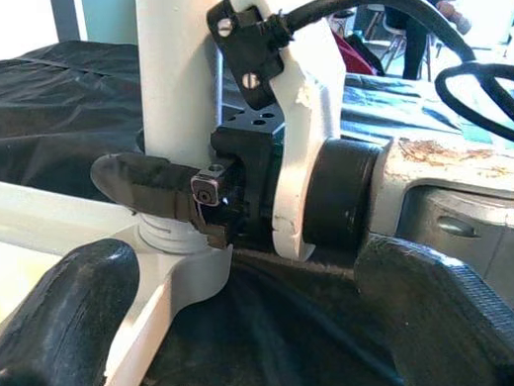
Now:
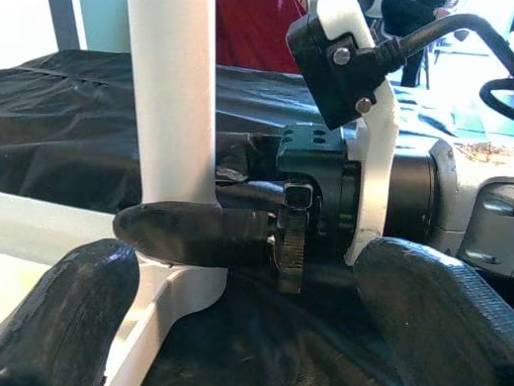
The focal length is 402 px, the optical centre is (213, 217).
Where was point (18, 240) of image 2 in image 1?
[23, 230]
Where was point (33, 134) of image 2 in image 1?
[35, 125]
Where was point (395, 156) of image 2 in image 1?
moved
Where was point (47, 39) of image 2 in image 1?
[47, 30]
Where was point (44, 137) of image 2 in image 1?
[47, 128]
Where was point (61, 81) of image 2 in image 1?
[62, 72]
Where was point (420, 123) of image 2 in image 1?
[424, 116]
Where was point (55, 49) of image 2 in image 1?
[56, 41]
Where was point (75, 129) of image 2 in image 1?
[77, 120]
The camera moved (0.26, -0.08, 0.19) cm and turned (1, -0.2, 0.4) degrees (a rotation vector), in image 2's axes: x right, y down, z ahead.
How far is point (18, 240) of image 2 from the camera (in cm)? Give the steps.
Same point in image 1: (23, 230)
Lens distortion: small
Without the rotation = (23, 230) rotated by (-1, 0.2, -0.4) degrees = (25, 238)
Disparity in x = 25 - 18 = 7 px, too small to triangulate
Depth ≈ 22.7 cm
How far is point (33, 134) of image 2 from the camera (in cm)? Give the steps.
Same point in image 1: (35, 125)
Lens distortion: small
Without the rotation = (35, 125) rotated by (-1, 0.2, -0.4) degrees = (37, 134)
Disparity in x = 37 - 33 = 4 px, too small to triangulate
Depth ≈ 41.0 cm
